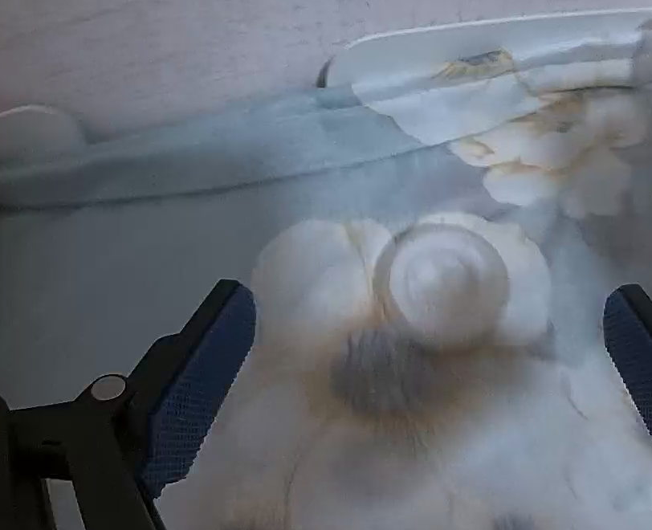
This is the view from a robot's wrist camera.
**In three-dimensional space, how far apart are the surface at column 371, row 206 and the floral cloth located at column 431, row 508? (in mm) No need to be exact.**
about 112 mm

**The surface at column 252, row 120 and the surface at column 537, row 291: distance? (in mm) No need to be exact.**
about 130 mm

**Distance from camera: which is greater, the surface at column 328, row 71 or the floral cloth located at column 431, row 508?**
the surface at column 328, row 71

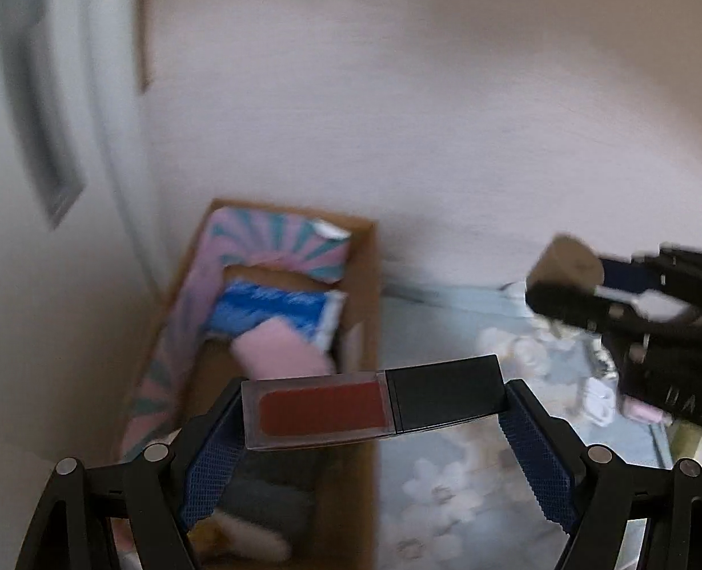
**In three-dimensional space, how far apart are the surface at column 625, row 125 and the surface at column 384, row 532? (in mm) No need to be exact.**
about 455 mm

**The surface at column 234, row 540 and the surface at column 592, row 124: distance? (in mm) No need to be exact.**
about 474 mm

**Distance from camera: which is greater, the surface at column 384, row 532 or the surface at column 234, row 540?**
the surface at column 384, row 532

